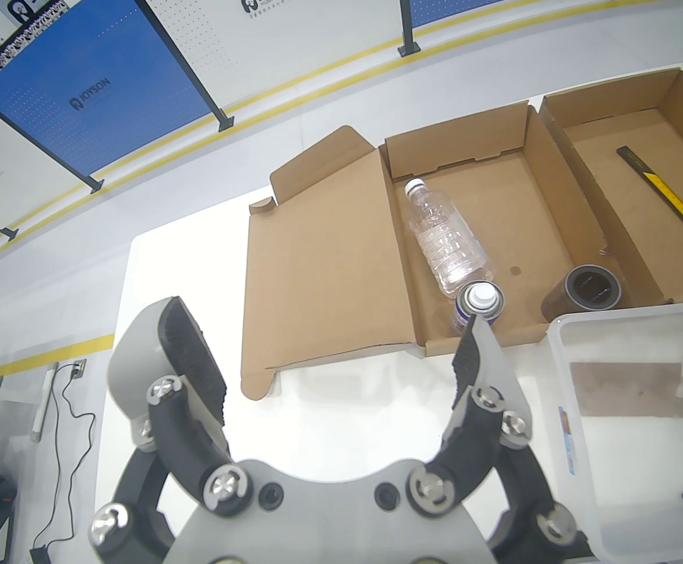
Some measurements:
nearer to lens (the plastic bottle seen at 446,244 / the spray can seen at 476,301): the spray can
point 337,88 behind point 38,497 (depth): 85.1 cm
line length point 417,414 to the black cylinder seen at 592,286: 23.5 cm
